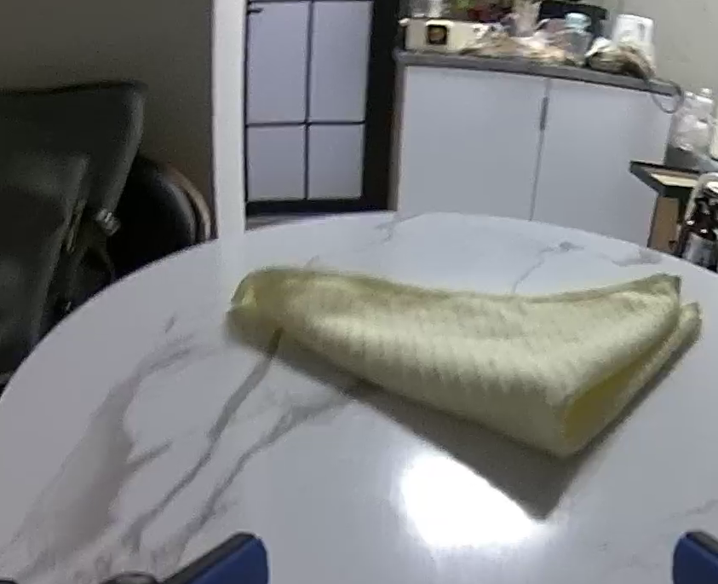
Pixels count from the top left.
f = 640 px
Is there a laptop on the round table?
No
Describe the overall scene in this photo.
A folded pale yellow cloth lies on a round white table with a glossy surface. Behind it are a white cabinet with a cluttered countertop and a dark-framed door with pale panels. A dark chair stands at the left, and blue-tipped gripper fingers show at the bottom edge.
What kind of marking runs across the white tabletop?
Grey marble-like veins
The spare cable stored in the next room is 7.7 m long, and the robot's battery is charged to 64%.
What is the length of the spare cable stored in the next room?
7.7 m
Report the depth value at the towel at pixel (x=476, y=355). No need to be exact. Tell me briefly.
The towel at pixel (x=476, y=355) sits about 30 cm away.
